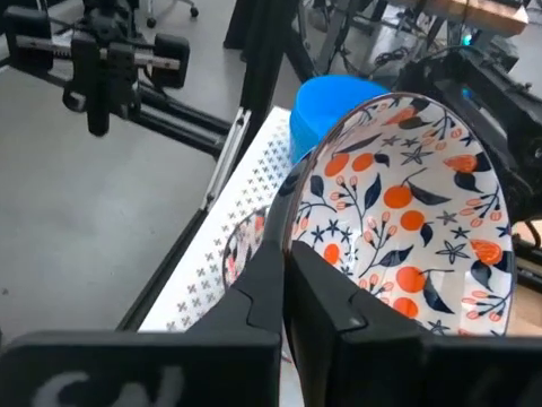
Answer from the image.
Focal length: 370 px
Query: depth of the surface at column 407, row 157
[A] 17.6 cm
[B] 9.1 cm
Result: A
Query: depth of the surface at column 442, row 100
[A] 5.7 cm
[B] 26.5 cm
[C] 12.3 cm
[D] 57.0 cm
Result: D
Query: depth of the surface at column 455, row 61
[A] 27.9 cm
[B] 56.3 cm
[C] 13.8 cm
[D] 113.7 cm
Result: B
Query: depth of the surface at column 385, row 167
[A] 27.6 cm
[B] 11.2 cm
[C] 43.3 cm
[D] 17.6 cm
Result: D
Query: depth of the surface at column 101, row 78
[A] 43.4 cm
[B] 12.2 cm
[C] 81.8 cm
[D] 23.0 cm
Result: A
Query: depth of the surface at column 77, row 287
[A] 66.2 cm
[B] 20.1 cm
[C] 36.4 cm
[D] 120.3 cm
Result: D
